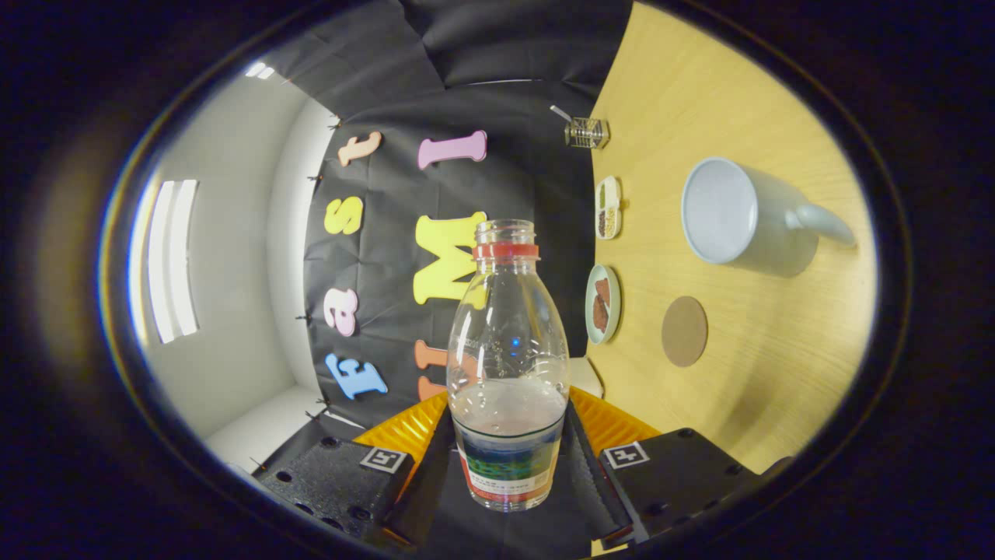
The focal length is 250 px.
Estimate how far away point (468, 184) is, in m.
0.837
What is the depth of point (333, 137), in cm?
92.1
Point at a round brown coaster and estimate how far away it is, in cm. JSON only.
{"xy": [686, 323], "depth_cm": 24.3}
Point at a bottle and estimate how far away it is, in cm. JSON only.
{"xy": [506, 360], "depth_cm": 9.8}
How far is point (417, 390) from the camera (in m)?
0.968
